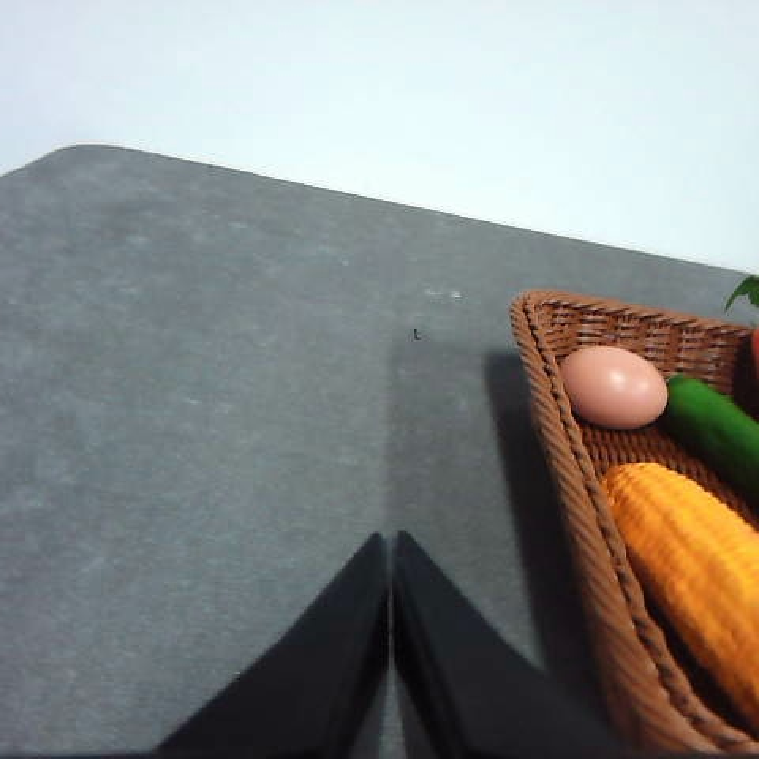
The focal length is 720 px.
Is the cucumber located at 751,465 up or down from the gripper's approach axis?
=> down
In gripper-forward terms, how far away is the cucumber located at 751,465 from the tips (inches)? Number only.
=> 8
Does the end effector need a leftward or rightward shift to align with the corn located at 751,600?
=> right
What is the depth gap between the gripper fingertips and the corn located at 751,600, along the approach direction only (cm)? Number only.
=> 9
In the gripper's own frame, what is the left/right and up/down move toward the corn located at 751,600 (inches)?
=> right 5; down 3
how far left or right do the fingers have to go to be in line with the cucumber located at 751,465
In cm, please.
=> right 18
